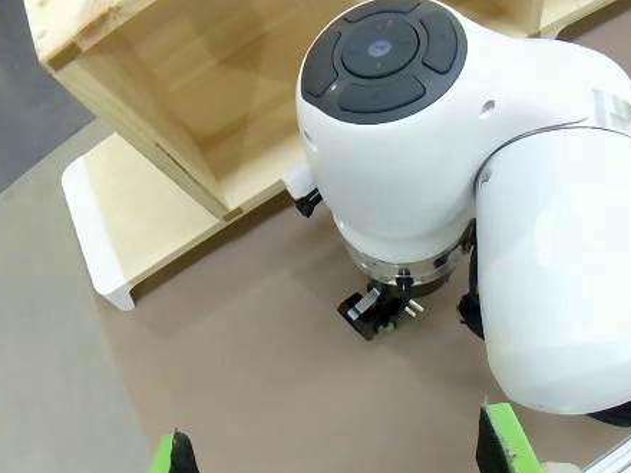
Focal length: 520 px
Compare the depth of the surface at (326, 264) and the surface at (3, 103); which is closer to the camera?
the surface at (326, 264)
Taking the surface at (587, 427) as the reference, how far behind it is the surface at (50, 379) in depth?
1.06 m
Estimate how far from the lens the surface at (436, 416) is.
0.47 m
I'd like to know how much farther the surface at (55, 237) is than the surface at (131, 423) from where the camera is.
0.26 m
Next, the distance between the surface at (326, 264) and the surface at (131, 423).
1.12 m
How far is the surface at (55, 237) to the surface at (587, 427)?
1.69 m
